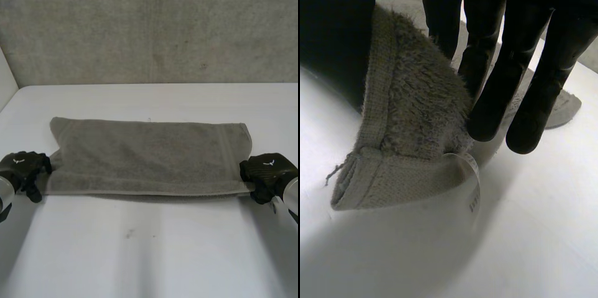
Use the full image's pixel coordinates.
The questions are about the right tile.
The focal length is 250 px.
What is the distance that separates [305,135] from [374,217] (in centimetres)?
7.1

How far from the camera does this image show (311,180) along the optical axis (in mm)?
135

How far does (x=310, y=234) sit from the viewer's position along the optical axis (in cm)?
11.8

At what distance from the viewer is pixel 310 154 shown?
14.5 centimetres

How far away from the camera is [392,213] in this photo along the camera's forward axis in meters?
0.136

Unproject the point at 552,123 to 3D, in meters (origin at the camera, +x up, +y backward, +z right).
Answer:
(0.030, -0.291, 0.124)

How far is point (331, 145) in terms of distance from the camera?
0.154 metres

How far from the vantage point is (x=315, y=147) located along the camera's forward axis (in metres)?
0.149

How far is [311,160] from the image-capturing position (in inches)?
5.62

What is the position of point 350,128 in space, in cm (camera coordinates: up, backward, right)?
(1.4, -16.8, -6.8)

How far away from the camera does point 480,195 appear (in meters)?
0.170

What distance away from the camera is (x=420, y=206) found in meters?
0.145

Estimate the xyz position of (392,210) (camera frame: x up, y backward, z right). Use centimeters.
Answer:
(-3.4, -13.7, -3.2)

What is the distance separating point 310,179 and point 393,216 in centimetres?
5.1
